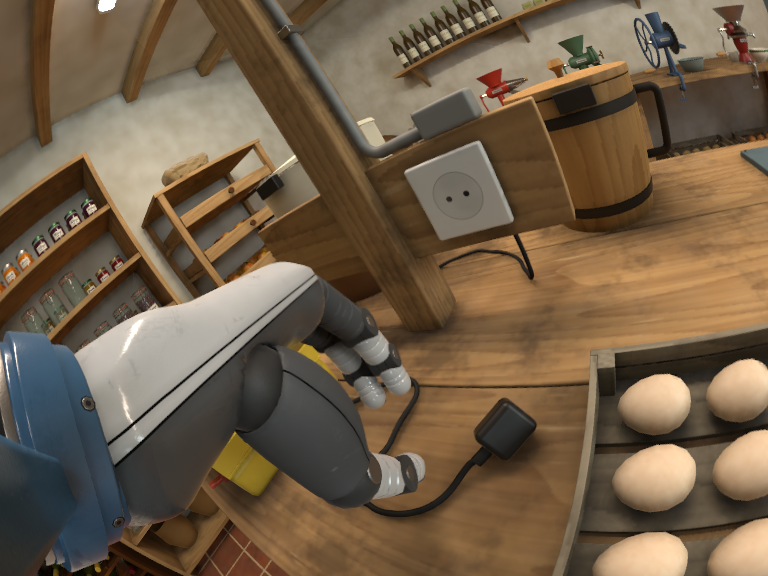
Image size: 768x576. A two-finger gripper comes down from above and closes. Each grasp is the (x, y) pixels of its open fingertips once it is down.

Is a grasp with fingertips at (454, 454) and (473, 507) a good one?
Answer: Yes

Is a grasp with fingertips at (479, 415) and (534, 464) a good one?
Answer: Yes

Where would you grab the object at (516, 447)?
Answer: [[456, 448], [492, 493]]

